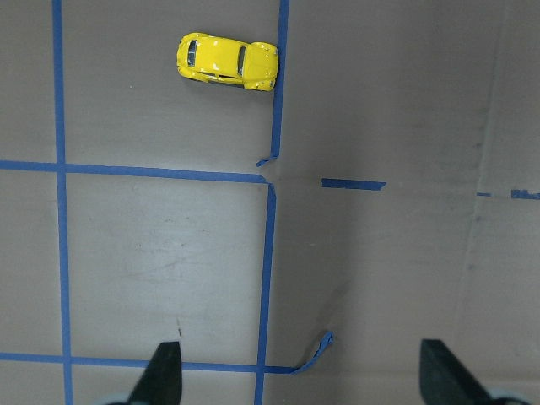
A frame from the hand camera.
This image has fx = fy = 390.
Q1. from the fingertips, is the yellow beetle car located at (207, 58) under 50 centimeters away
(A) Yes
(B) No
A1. A

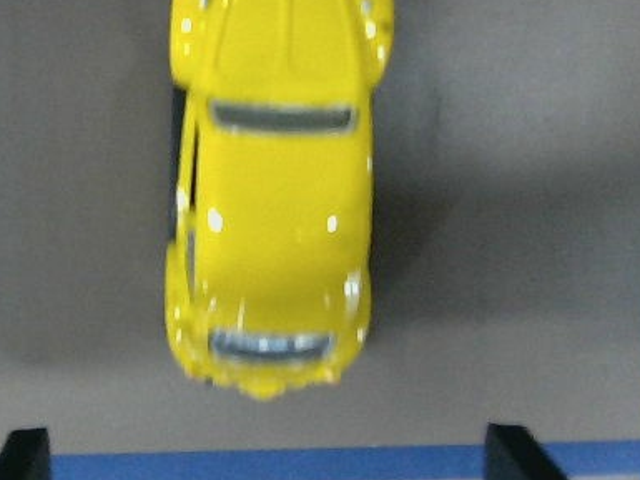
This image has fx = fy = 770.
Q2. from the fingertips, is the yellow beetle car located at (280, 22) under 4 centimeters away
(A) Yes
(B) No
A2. B

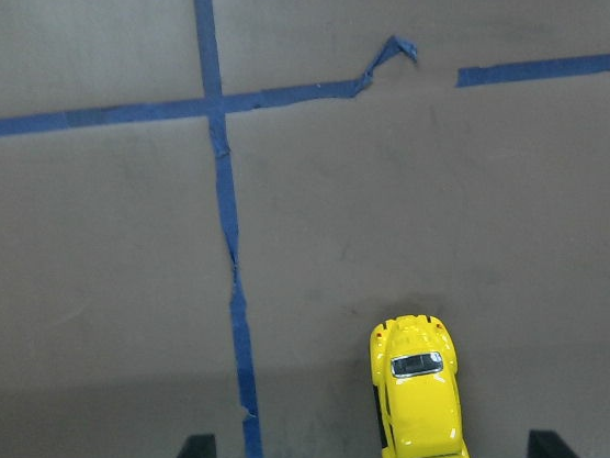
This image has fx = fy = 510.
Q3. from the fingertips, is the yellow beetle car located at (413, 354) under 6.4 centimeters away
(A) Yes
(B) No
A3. B

